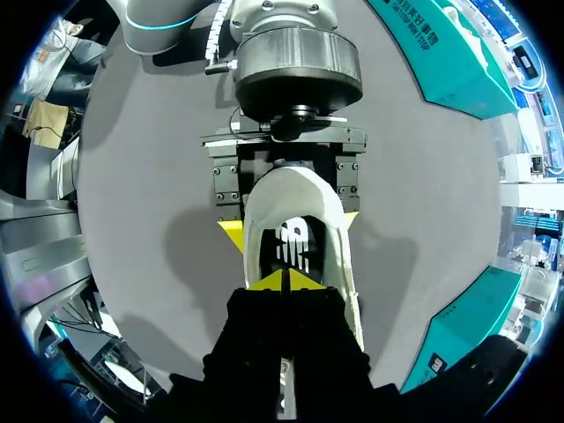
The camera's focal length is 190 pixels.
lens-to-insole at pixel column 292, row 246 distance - 0.16 m.
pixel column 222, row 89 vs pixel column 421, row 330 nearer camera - Pixel column 222, row 89.
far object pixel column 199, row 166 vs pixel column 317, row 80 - Pixel column 199, row 166.
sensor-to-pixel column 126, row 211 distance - 0.18 m.
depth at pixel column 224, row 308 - 0.20 m.
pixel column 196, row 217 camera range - 0.19 m.
